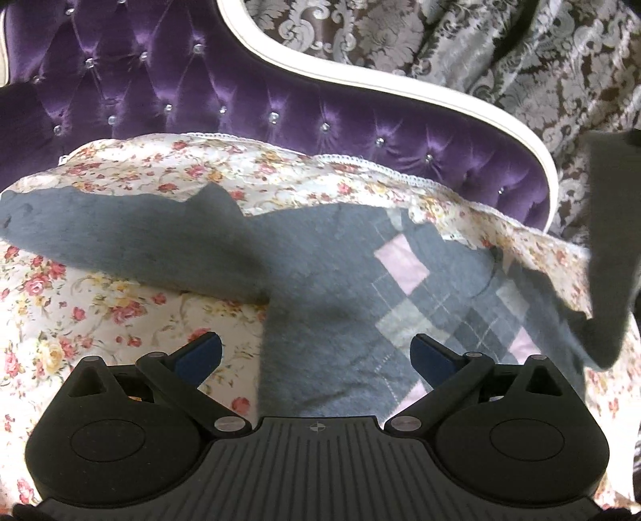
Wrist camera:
1. Which has more distance from the camera: the spot at pixel column 332, row 297 or the spot at pixel column 238, row 38?
the spot at pixel column 238, row 38
2. Distance, the spot at pixel column 568, row 187 to the spot at pixel column 355, row 478, in mm?
787 mm
3. Tell me how far into the scene the spot at pixel column 568, row 187 sits, measured from the camera. Report lengths in mm.
506 mm
4. how far away is the spot at pixel column 355, row 478 from the camera in this shot
Report lengths in mm.
45 mm
5. How far away from the viewer does the spot at pixel column 507, row 342 sit, in mm?
249 mm
6. I want to know how far the spot at pixel column 96, row 212 is from the camera. Report lengths in mm.
245 mm
7. From the spot at pixel column 507, row 342, how far is the spot at pixel column 238, row 38, in mm?
572 mm
8. Camera-to-spot at pixel column 365, row 391 range, in mm?
187 mm
